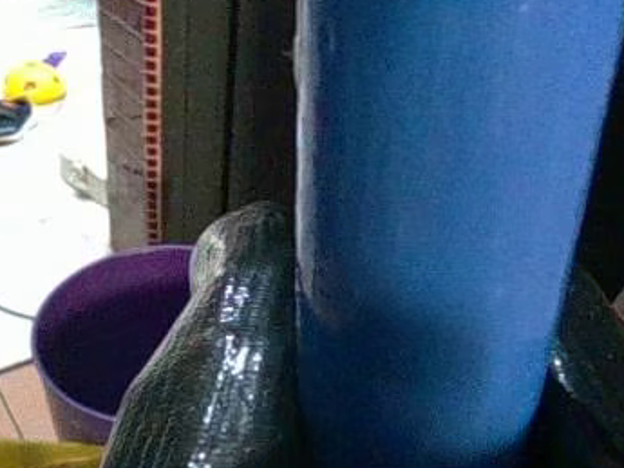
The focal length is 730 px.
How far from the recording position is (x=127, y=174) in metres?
1.199

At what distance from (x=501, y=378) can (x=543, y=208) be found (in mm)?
14

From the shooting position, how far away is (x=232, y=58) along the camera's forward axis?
1098 mm

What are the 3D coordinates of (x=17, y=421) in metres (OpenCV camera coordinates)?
(-0.409, 0.259, 1.037)

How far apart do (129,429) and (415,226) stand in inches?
1.05

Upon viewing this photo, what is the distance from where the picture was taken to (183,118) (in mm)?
1112

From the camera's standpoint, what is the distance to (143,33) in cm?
101.3

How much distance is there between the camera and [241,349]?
0.201 feet

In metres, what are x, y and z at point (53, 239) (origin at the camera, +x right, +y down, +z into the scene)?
(-0.478, 0.008, 1.366)

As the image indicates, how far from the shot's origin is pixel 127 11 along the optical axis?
3.416 feet

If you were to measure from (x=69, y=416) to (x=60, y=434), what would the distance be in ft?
0.177

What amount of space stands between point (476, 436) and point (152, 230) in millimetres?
1171

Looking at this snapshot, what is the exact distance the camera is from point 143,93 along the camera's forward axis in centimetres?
106.5

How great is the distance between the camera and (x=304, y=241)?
59 millimetres

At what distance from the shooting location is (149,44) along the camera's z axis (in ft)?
3.347

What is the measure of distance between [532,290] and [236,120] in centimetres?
111.3

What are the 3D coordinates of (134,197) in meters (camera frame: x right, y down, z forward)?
(-0.291, -0.061, 1.211)
